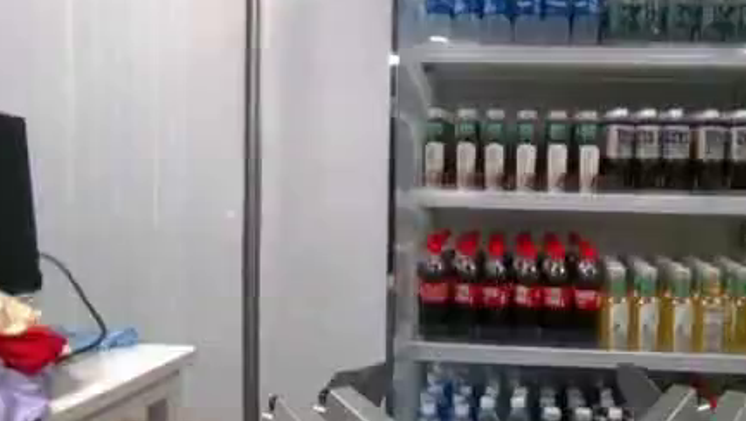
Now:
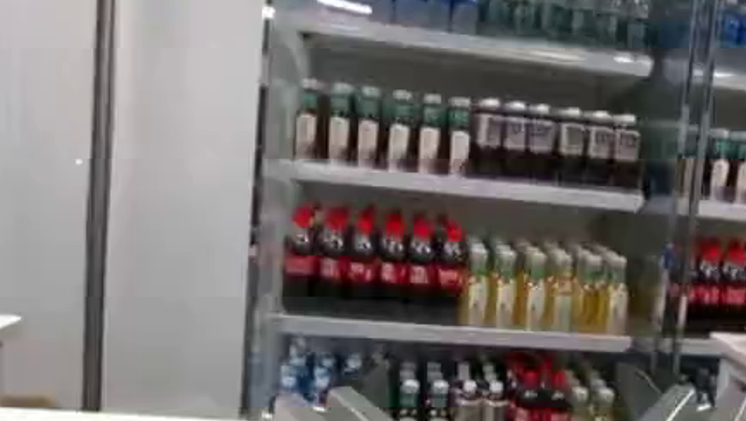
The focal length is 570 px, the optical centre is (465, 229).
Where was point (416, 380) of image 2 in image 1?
[557, 407]
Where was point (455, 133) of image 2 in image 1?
[583, 148]
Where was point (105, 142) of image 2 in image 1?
[256, 187]
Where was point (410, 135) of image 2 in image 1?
[538, 154]
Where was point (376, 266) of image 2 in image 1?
[510, 290]
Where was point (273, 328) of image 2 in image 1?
[411, 356]
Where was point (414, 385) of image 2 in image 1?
[555, 412]
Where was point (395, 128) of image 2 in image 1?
[522, 149]
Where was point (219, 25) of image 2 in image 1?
[348, 69]
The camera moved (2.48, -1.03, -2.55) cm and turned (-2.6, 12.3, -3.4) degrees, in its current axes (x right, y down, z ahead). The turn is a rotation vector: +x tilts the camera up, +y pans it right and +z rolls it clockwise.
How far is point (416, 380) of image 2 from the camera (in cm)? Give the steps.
Match in image 1: (557, 407)
Lens distortion: small
With the camera's turn undone = (557, 407) rotated by (2.6, -12.3, 3.4) degrees = (424, 379)
Shift in x = 424 - 416 = 8 px, too small to triangulate
Depth ≈ 144.8 cm
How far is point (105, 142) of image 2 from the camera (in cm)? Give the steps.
Match in image 1: (256, 187)
Lens distortion: small
With the camera's turn undone = (256, 187) rotated by (2.6, -12.3, 3.4) degrees = (105, 137)
Shift in y = 137 - 142 = -5 px, too small to triangulate
Depth ≈ 181.1 cm
